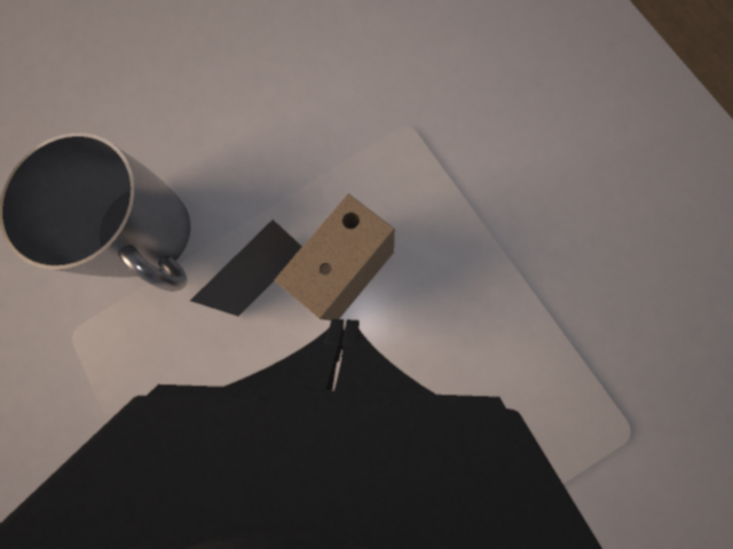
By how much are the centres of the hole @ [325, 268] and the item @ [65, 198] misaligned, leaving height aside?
15.8 centimeters
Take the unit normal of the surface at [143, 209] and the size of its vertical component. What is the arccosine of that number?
89°
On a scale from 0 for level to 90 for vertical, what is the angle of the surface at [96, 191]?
81°
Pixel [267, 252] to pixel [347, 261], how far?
6.6 centimeters
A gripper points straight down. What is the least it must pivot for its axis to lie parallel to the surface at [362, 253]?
89°
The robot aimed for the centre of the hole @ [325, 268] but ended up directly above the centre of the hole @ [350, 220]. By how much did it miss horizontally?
3.0 centimeters
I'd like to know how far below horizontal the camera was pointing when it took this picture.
80°
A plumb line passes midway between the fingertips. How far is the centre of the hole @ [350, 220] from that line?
5.9 centimeters
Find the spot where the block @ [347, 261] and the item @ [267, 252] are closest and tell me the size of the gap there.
1.9 centimeters
